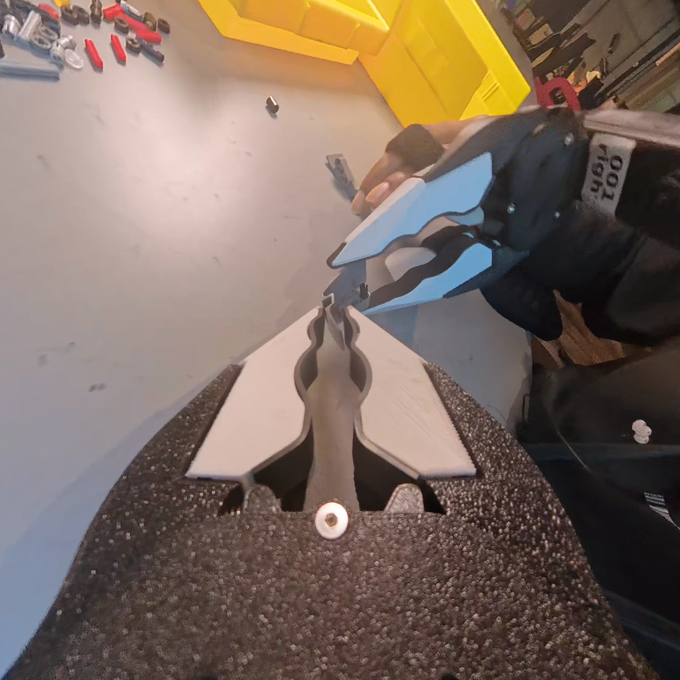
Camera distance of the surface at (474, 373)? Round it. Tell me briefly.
Depth: 27 centimetres.
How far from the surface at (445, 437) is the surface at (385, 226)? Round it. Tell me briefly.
Just about 12 centimetres.
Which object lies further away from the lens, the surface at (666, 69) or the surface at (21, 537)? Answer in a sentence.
The surface at (666, 69) is the farther one.
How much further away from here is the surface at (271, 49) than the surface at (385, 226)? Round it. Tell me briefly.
12 centimetres more distance.
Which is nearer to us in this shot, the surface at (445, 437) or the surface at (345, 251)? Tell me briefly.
The surface at (445, 437), by the look of it.
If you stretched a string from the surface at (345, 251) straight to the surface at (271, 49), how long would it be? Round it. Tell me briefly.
Around 26 centimetres, point to point.
